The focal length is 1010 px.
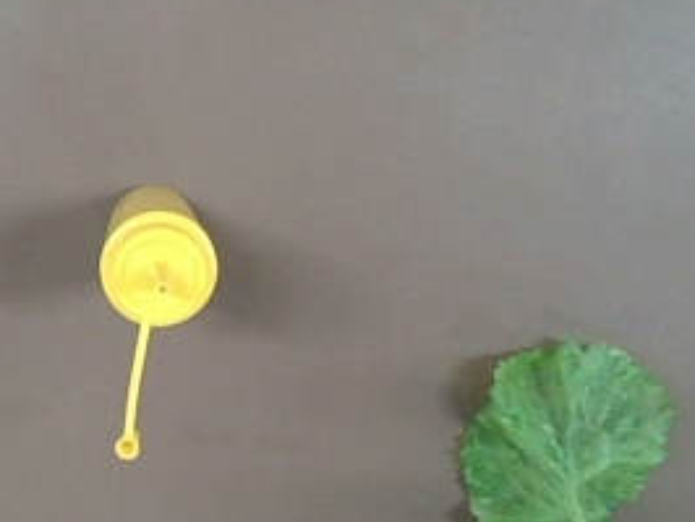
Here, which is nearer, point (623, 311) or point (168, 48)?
point (168, 48)

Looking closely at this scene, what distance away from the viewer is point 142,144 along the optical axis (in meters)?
0.533

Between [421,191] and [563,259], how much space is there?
0.291 ft

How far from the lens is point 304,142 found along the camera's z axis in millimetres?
550

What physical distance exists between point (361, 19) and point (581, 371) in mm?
228

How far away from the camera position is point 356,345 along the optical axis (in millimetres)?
574

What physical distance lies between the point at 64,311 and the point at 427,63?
23.8cm

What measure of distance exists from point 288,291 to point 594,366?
0.174 m

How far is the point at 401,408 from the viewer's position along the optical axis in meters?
0.585

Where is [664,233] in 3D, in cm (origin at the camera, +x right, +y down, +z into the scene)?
(17.3, -1.6, 59.7)

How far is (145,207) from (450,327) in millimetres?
203

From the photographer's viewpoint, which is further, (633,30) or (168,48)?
(633,30)

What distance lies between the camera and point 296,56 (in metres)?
0.541

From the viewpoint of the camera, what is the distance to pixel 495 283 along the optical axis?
583 millimetres

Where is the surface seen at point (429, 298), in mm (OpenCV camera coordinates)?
(43, 21, 577)

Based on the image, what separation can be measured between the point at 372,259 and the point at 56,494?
0.723ft

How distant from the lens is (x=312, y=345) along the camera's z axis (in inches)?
22.40

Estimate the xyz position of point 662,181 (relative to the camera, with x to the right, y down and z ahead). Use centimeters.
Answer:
(17.0, -4.5, 59.1)

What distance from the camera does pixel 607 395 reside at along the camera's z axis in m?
0.592

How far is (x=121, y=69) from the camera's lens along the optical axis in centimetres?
52.4
